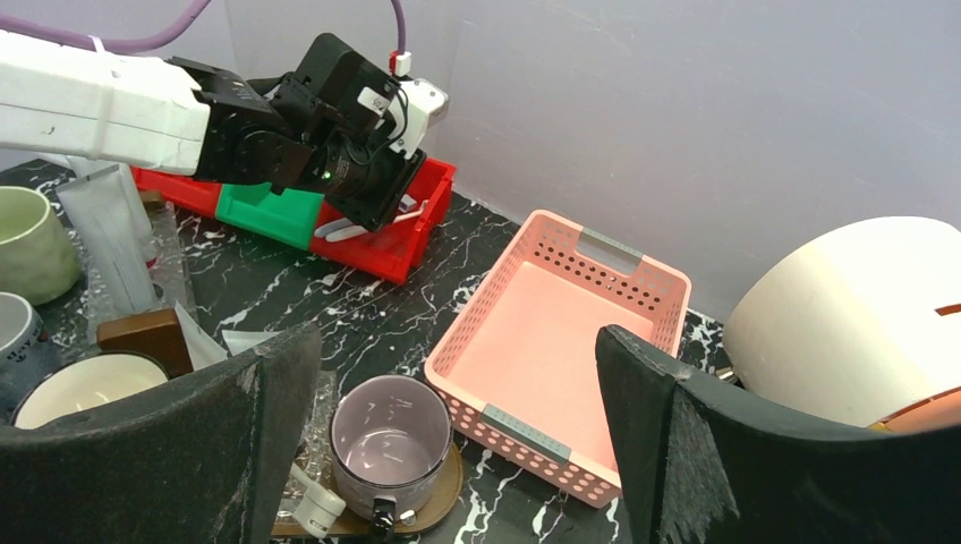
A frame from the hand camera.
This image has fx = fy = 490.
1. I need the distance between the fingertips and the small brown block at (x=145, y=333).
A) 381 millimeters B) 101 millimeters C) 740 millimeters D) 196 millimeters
A
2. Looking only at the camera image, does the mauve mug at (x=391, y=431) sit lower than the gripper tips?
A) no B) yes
B
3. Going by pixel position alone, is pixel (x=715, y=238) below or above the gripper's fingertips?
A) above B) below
A
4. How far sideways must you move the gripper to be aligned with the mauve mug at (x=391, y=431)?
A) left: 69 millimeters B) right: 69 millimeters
A
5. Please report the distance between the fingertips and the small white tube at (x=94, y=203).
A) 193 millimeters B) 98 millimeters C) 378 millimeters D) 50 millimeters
C
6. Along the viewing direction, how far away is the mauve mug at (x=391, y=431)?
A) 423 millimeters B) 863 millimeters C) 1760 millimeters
A
